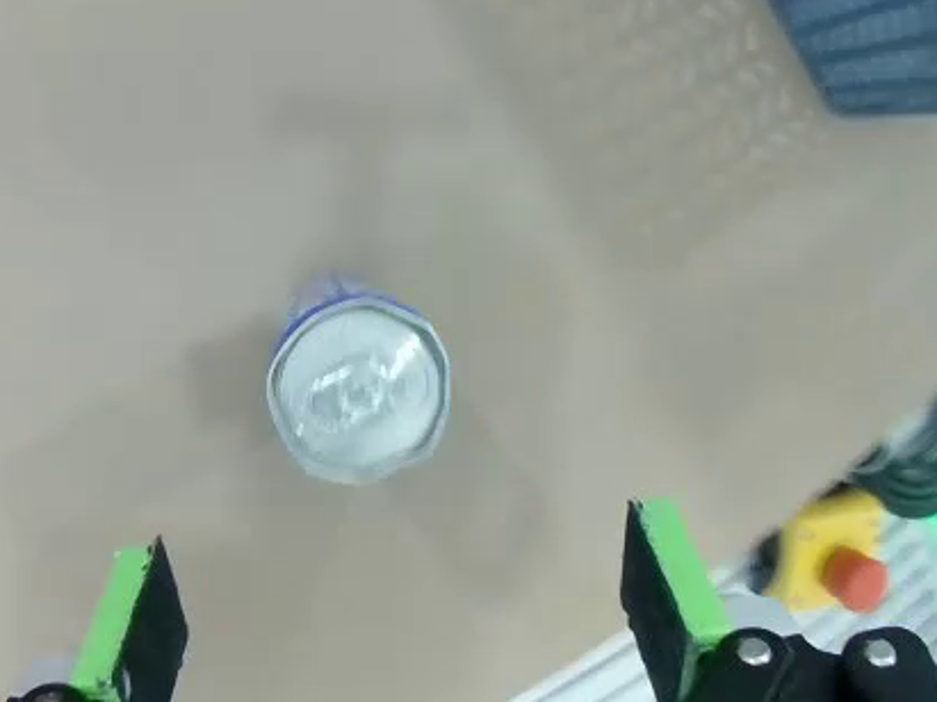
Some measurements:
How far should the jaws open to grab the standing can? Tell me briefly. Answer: In reality, the standing can is 51 mm wide.
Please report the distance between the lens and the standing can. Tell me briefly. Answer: In camera coordinates, the standing can has a depth of 225 mm.
